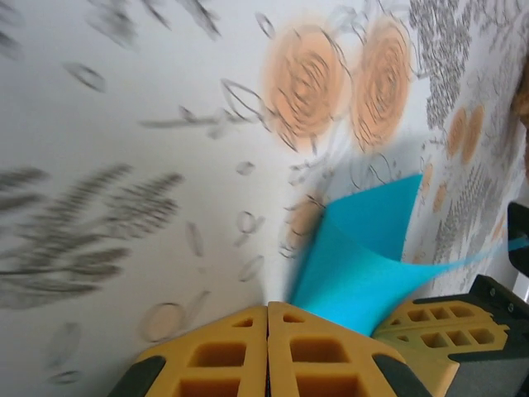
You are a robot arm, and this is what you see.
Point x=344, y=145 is 0 mm above the tabletop.
